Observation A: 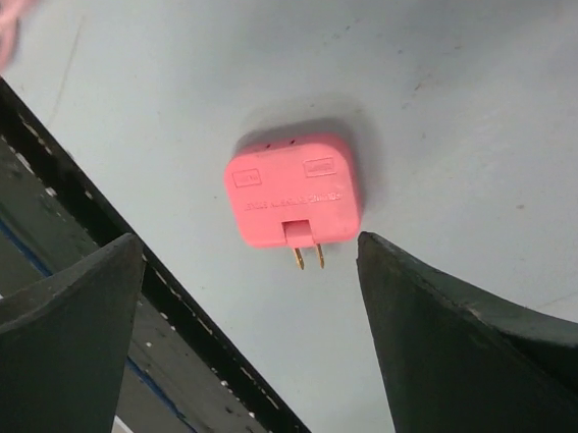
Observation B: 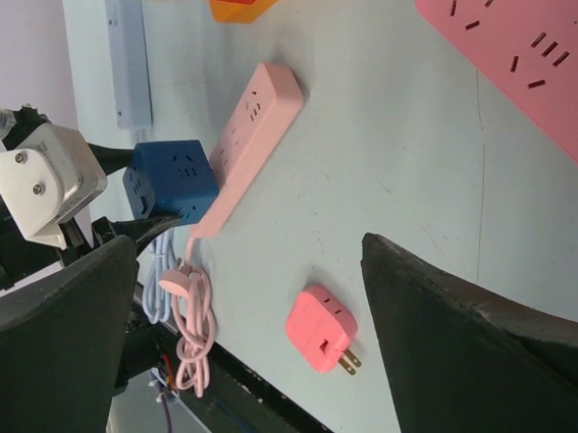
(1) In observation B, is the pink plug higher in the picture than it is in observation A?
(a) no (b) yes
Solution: a
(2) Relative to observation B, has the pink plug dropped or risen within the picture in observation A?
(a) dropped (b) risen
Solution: b
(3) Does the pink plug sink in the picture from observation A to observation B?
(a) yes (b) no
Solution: a
